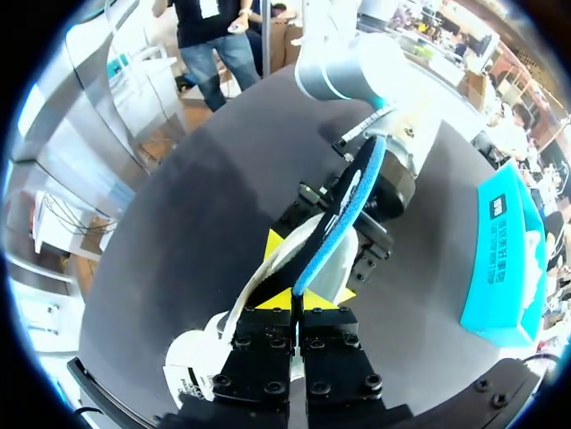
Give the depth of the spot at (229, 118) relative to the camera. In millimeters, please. ~339 mm.
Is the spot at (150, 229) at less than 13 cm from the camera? Nope.
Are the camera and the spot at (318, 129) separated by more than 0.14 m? Yep.
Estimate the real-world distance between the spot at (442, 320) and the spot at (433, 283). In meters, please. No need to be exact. ~0.08 m.
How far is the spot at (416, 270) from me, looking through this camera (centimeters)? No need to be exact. ~23 cm.
